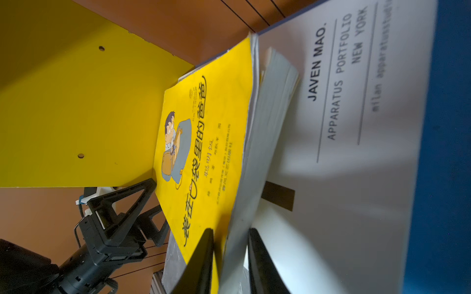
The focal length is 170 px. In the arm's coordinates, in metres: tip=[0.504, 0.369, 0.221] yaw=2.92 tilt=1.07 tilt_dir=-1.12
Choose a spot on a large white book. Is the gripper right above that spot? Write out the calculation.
Large white book: pixel (344, 178)
Where the gripper would land: (228, 236)
Offset right in the picture: about 0.055 m
Offset up in the picture: about 0.029 m
Picture right, in the arm's axes = (cos(yaw), sin(yaw)) = (cos(2.92), sin(2.92)) = (-0.976, 0.220)
Picture up, in the arm's axes = (-sin(yaw), cos(yaw)) = (-0.220, -0.976)
Move = offset right * picture right + offset up * picture up = 0.055 * (-0.976, 0.220) + 0.029 * (-0.220, -0.976) = (-0.060, -0.016) m
Target = tip + move = (0.504, 0.369) + (-0.060, -0.016) = (0.444, 0.353) m
Distance to move = sqrt((-0.060)^2 + (-0.016)^2) = 0.062 m
Lined up (within 0.02 m)? 0.062 >= 0.02, so no
